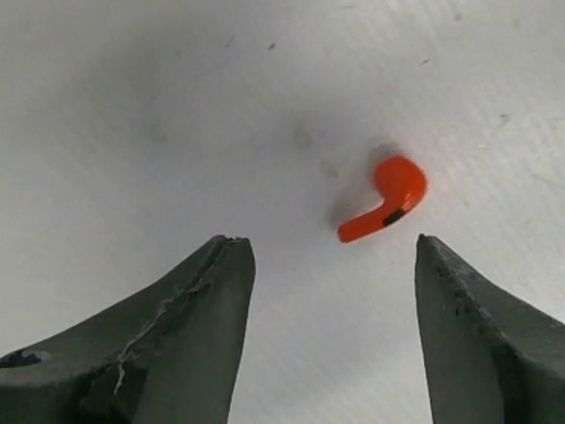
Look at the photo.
Give me the depth of the spot at pixel (353, 342). -> approximately 19.9 cm
Give me the depth of the spot at pixel (393, 74). -> approximately 16.8 cm
Give me the depth of the spot at pixel (535, 147). -> approximately 17.5 cm
Give me the depth of the spot at pixel (318, 286). -> approximately 19.2 cm
